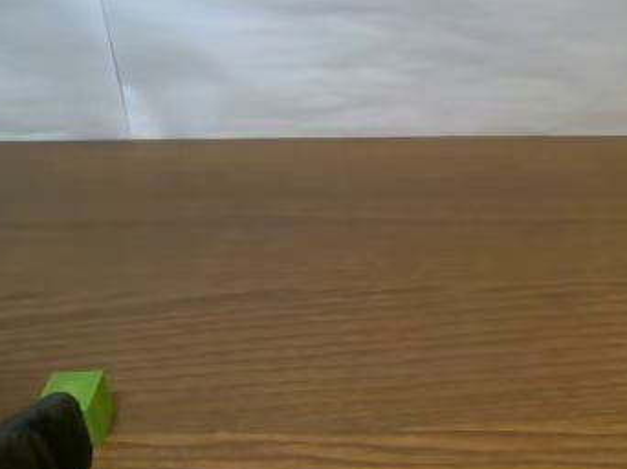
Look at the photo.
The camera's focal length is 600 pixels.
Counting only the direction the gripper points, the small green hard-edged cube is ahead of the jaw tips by 15.1 cm.
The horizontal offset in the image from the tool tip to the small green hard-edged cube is 14.5 cm left.
